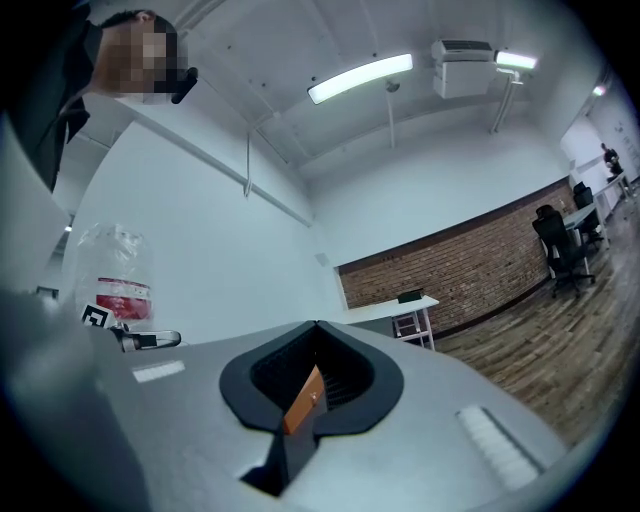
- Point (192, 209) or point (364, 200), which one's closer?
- Point (192, 209), by the look of it.
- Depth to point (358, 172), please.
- Its depth is about 2.21 m.
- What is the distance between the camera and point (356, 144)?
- Looks like 1.99 m.
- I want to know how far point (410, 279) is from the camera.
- About 1.78 m.
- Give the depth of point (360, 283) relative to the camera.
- It's about 2.05 m away.
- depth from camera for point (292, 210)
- Around 1.78 m.
